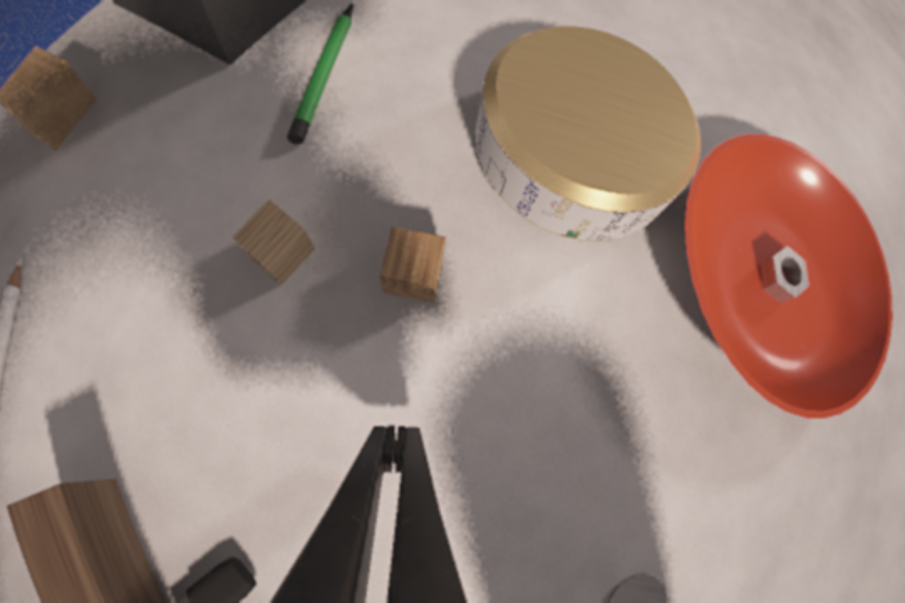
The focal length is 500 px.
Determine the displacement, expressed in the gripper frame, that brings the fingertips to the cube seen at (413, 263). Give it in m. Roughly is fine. 0.00 meters to the right, 0.05 meters up and 0.02 meters forward, relative to the hand.
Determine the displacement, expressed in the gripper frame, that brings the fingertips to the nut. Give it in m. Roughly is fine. 0.17 meters to the right, 0.05 meters up and 0.04 meters forward, relative to the hand.
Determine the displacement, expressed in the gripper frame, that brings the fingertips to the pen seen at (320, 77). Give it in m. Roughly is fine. 0.04 meters to the left, 0.12 meters up and 0.08 meters forward, relative to the hand.
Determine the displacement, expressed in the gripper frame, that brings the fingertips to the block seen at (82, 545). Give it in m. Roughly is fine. 0.10 meters to the left, 0.03 meters down and 0.04 meters back, relative to the hand.
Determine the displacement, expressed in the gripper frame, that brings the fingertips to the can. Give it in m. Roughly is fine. 0.06 meters to the right, 0.09 meters up and 0.03 meters forward, relative to the hand.
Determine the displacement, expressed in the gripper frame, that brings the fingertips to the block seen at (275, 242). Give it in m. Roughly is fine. 0.04 meters to the left, 0.06 meters up and 0.03 meters forward, relative to the hand.
